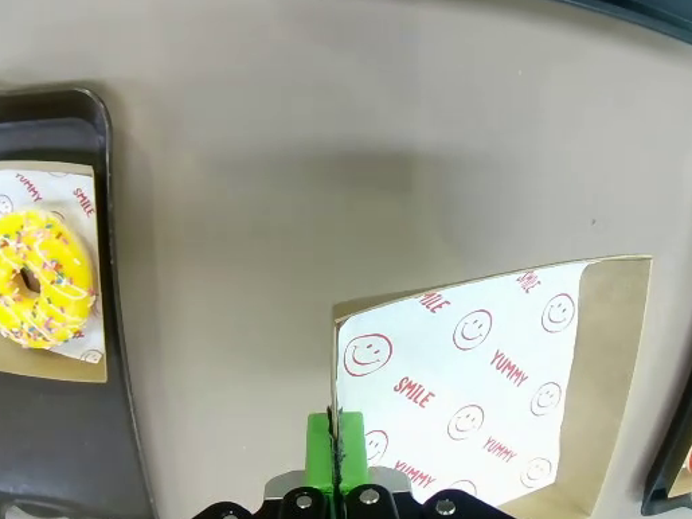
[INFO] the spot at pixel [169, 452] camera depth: 35.4 centimetres
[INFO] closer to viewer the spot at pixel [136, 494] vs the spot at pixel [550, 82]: the spot at pixel [550, 82]
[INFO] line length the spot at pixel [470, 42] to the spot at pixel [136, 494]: 43.8 centimetres
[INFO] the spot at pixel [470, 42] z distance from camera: 29.1 centimetres
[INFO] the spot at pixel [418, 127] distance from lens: 30.4 centimetres
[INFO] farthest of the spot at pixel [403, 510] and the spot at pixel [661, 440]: the spot at pixel [661, 440]
